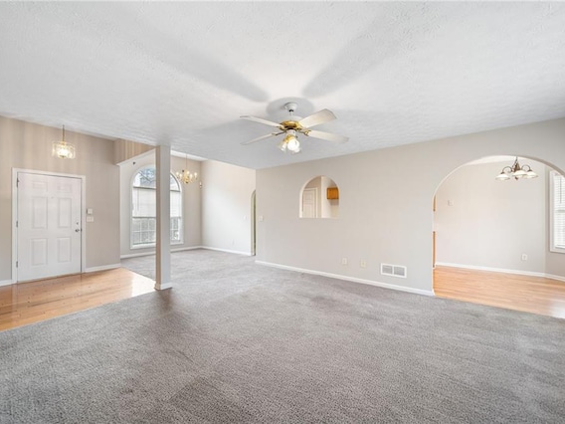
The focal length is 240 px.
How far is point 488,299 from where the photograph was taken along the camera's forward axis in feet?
12.3

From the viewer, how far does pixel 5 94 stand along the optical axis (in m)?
2.27

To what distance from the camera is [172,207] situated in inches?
327

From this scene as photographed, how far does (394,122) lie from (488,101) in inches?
36.1

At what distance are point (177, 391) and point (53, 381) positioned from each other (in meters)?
1.03

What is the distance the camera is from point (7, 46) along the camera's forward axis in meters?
1.63

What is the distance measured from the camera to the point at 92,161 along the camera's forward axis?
530 centimetres

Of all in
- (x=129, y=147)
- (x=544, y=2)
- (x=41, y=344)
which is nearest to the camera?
(x=544, y=2)

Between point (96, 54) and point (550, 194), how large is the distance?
24.6 feet

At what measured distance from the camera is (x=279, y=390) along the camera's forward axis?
1804 millimetres

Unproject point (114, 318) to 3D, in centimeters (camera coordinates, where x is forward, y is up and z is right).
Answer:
(296, -134, -210)

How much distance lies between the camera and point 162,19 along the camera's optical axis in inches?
55.6

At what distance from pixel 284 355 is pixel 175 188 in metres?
7.56

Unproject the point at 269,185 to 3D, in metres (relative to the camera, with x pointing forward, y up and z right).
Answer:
(6.05, 0.67, -0.35)

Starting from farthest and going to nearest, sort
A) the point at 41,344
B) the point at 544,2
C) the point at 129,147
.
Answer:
the point at 129,147, the point at 41,344, the point at 544,2

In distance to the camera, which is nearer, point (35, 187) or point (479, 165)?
point (35, 187)

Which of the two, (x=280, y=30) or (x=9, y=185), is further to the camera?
(x=9, y=185)

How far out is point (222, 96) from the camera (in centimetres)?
233

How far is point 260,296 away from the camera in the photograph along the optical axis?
3839 millimetres

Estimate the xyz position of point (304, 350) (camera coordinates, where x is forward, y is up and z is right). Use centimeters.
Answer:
(233, -136, 22)

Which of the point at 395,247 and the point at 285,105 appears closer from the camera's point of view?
the point at 285,105

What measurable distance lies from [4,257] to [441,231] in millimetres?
9310

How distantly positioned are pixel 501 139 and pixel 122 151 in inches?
275
